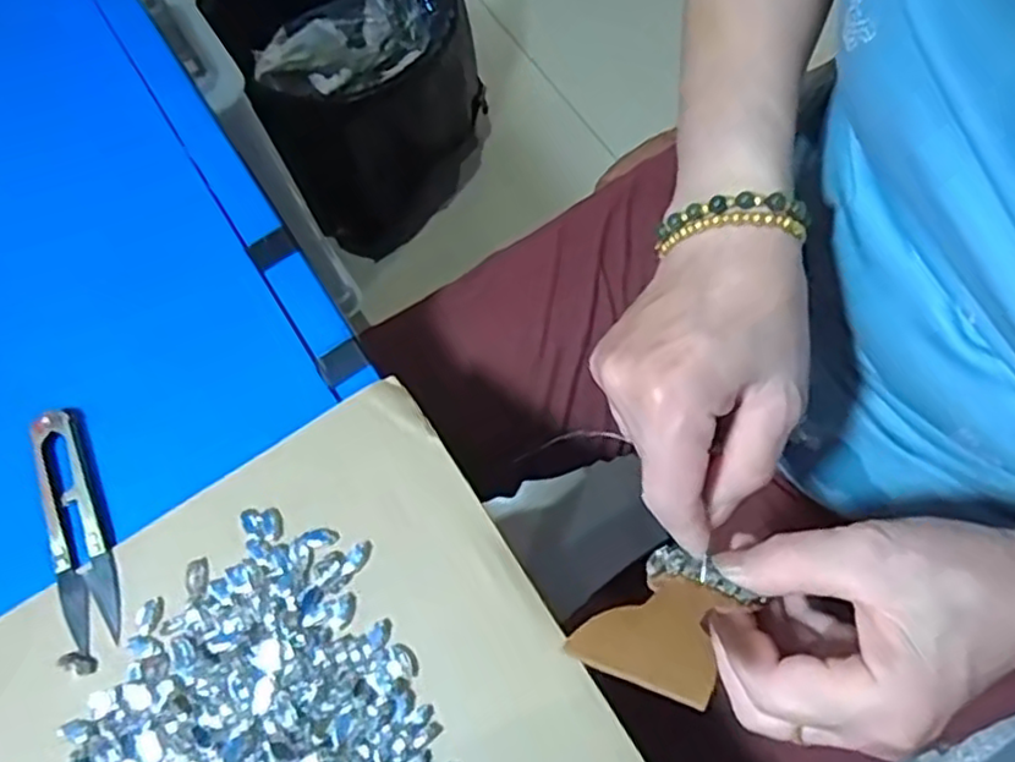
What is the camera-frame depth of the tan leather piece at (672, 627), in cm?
26.1
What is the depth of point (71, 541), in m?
0.323
